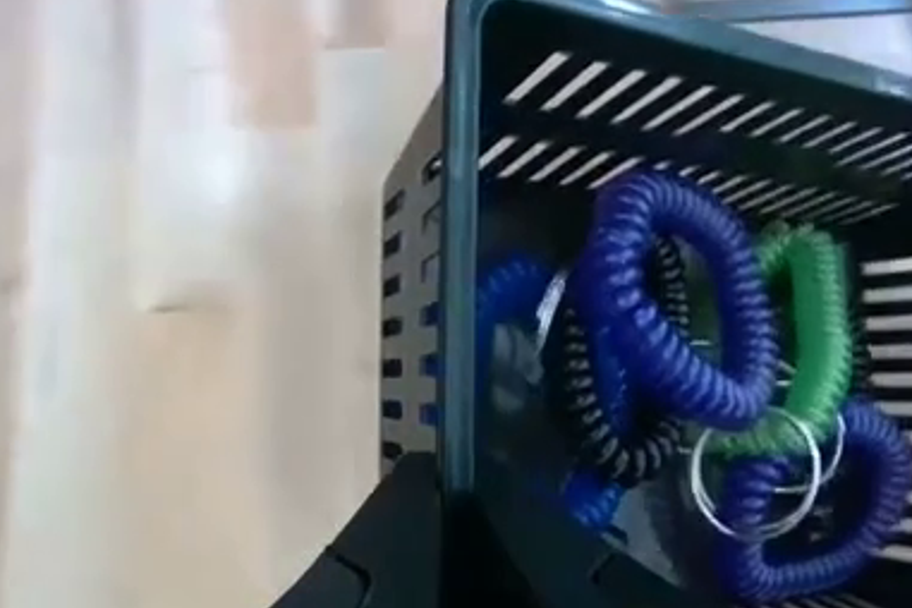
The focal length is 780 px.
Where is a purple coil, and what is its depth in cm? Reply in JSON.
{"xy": [649, 204], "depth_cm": 15.5}
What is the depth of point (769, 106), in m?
0.143
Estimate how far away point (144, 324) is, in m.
0.326
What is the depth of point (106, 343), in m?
0.322
